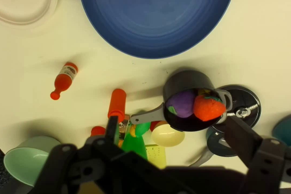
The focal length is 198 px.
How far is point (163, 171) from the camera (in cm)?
9.1
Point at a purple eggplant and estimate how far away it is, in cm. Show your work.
Pixel: (182, 103)
Endpoints: (167, 101), (193, 104)
Size in pixels = √((193 - 167)² + (104 - 101)²) = 26 px
True size ≈ 5.2 cm
Depth = focal length × true size / size in pixels = 198 × 5.2 / 26 = 39.6 cm
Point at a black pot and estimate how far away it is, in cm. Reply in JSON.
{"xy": [188, 78], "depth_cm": 38.6}
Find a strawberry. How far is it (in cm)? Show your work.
Pixel: (208, 108)
Endpoints: (194, 104), (222, 114)
Size in pixels = √((222 - 194)² + (114 - 104)²) = 30 px
True size ≈ 5.3 cm
Depth = focal length × true size / size in pixels = 198 × 5.3 / 30 = 35.0 cm
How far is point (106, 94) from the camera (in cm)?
48.1
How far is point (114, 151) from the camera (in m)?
0.11
